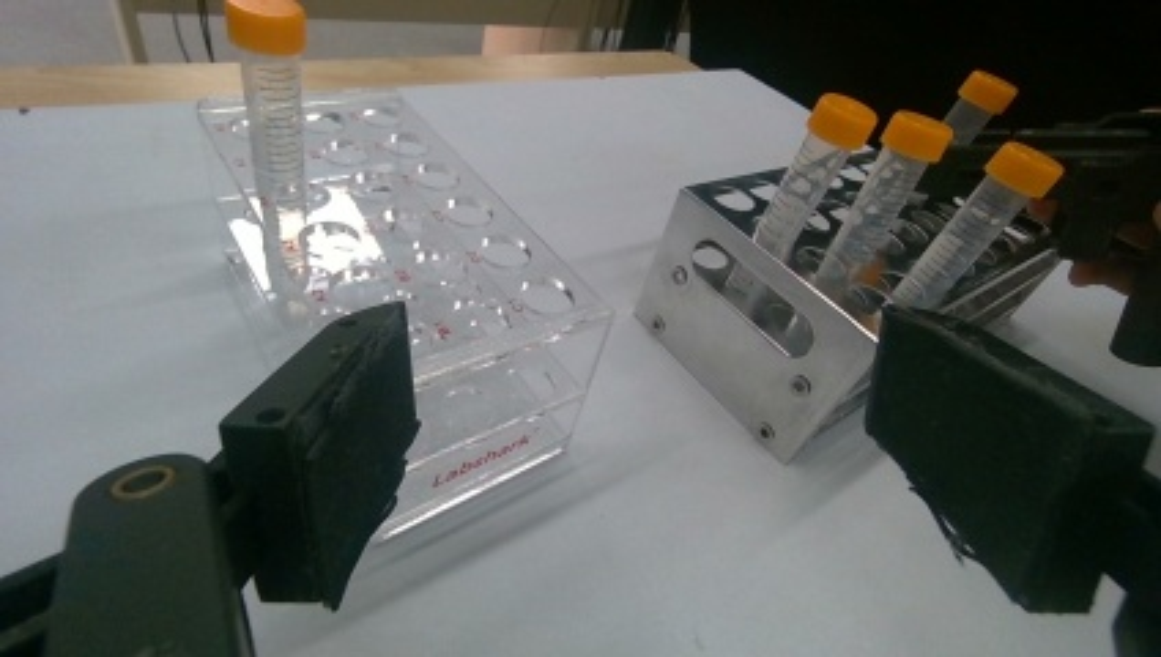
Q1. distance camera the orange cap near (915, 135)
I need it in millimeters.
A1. About 205 millimeters.

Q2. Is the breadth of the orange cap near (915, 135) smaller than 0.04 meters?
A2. Yes.

